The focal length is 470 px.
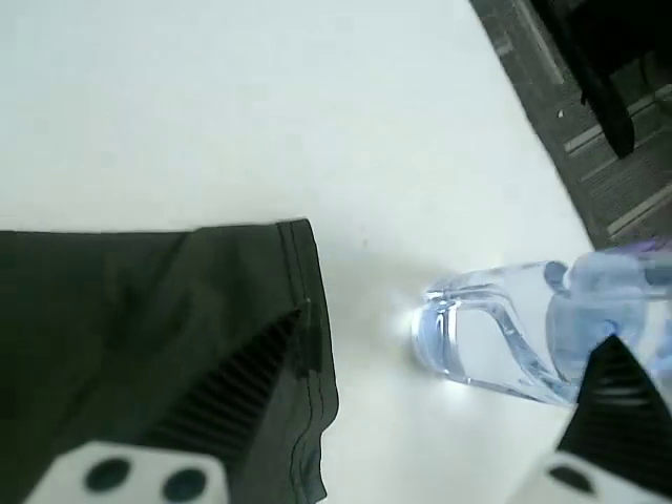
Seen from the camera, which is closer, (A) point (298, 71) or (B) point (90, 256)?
(B) point (90, 256)

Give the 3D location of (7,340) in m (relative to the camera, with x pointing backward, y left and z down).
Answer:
(-0.223, 0.160, 0.042)

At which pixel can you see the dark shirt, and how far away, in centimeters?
(148, 327), 23.3 centimeters

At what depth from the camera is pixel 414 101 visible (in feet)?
0.993

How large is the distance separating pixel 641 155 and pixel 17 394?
154.7cm

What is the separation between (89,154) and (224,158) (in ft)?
0.221

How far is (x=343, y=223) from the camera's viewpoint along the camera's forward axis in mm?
279

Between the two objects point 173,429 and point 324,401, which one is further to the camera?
point 324,401

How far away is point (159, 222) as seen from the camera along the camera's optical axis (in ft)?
0.826

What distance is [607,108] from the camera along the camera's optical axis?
1.348m

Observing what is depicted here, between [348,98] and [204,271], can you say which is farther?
[348,98]

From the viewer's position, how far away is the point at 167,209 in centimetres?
25.4

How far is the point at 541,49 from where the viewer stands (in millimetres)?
1316

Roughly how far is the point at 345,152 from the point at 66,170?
0.150 m

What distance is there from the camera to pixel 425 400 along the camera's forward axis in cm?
27.8

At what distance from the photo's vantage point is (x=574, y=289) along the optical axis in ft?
0.538

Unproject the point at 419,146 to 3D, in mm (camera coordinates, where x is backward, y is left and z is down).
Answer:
(-300, -45, -67)

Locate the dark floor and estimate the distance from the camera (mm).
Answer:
[575,113], 1319 mm

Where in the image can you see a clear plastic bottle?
[525,331]

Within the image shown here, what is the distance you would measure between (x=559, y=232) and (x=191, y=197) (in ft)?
0.775
